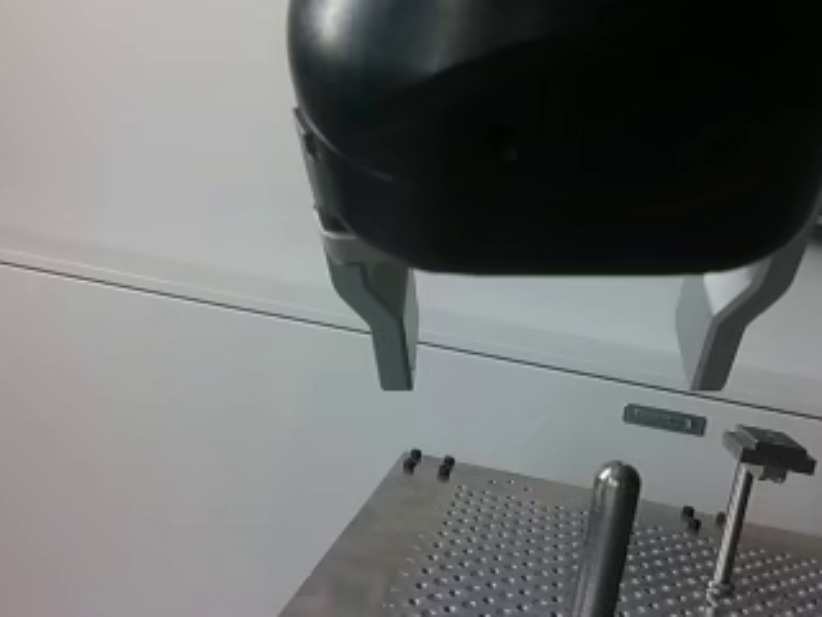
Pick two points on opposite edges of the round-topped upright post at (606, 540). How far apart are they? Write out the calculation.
Actual span ≈ 1.1 cm
Endpoints: (585, 536), (628, 545)
Apparent span = √((628 − 585)² + (545 − 536)²) = 44 px
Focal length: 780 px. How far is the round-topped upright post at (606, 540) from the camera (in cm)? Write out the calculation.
Depth = focal length × actual span ÷ apparent span = 780 × 1.1 ÷ 44 = 19.5 cm
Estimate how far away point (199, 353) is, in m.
1.19
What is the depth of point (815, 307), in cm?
132.7
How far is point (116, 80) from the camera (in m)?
1.38
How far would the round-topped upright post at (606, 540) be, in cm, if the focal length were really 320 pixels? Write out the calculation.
Depth = focal length × actual span ÷ apparent span = 320 × 1.1 ÷ 44 = 8.0 cm
